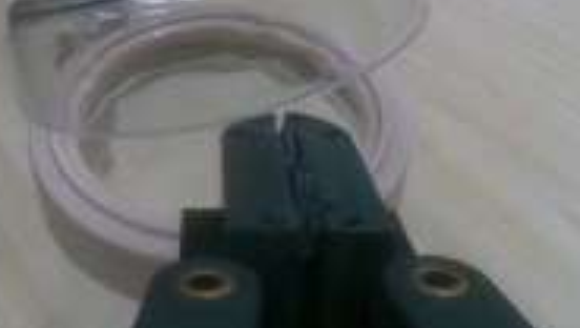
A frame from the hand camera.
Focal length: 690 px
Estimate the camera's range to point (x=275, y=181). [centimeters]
8.8
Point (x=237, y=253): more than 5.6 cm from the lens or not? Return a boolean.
True
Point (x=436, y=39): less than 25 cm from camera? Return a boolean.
False
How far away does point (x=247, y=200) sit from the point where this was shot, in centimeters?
8.4
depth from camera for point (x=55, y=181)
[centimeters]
12.6
